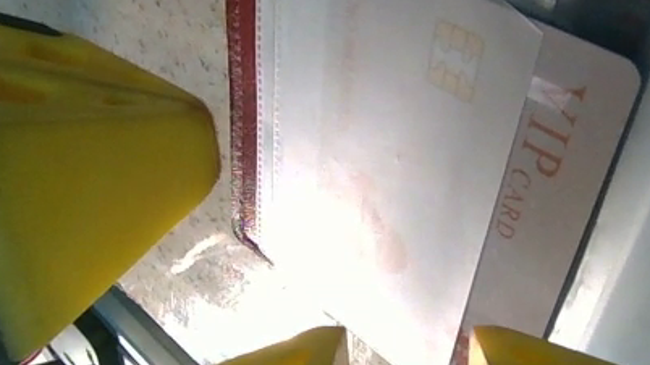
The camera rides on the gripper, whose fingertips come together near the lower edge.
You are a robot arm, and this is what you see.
How far must you still advance to be level with the thin credit card at column 413, row 149?
=> 1.1 inches
in gripper frame, up/down to the thin credit card at column 413, row 149?
=> Up: 0.8 inches
